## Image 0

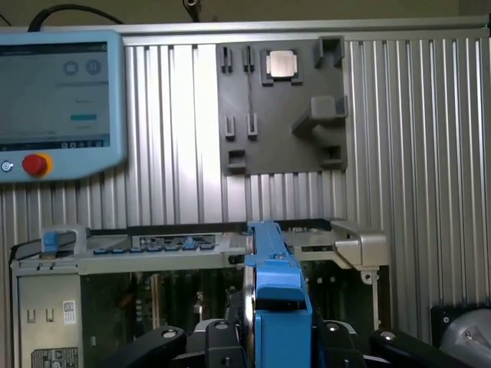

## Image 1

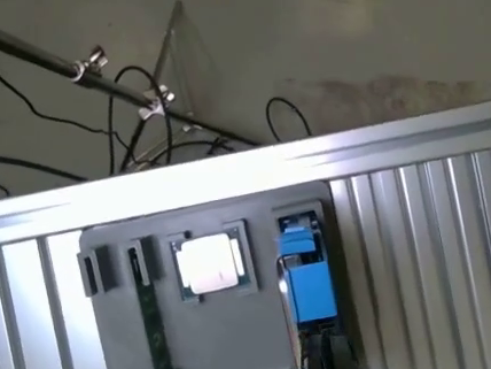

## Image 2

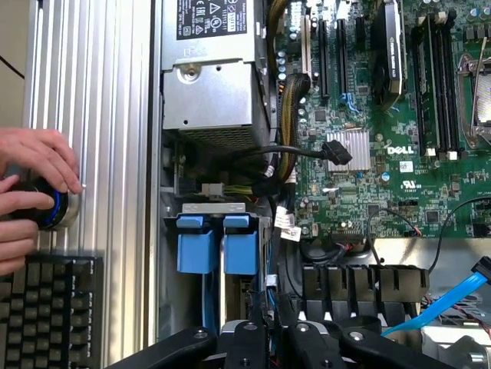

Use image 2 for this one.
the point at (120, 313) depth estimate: 14.9 inches.
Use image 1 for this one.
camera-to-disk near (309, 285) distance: 8.2 inches.
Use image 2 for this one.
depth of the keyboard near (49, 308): 13.9 inches.
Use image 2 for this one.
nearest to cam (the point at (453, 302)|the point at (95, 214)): The point at (453, 302).
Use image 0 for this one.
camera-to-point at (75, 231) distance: 13.9 inches.
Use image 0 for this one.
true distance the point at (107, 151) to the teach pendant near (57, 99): 4.5 inches.
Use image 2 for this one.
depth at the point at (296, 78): 10.6 inches.
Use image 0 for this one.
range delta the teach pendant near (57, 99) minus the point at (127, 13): -34.7 inches.
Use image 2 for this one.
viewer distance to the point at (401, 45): 10.4 inches.
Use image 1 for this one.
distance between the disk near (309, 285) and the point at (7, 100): 51.9 inches.
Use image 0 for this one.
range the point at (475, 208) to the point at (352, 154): 9.1 inches.
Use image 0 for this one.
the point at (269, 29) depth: 19.6 inches.
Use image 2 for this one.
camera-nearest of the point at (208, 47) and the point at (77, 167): The point at (208, 47).
